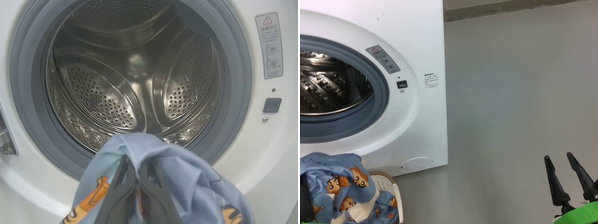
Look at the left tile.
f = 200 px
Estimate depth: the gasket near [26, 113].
28.0 centimeters
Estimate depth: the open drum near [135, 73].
59.2 centimeters
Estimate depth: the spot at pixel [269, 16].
24.4 centimeters
